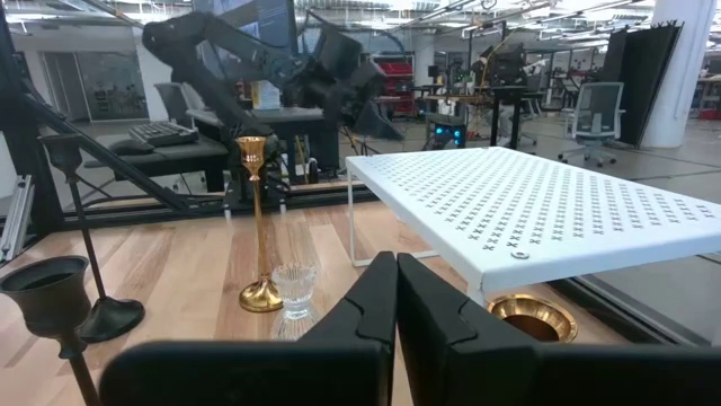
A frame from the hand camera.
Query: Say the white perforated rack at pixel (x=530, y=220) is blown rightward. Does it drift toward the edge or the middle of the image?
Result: the edge
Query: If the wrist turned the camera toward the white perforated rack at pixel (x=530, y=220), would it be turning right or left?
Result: right
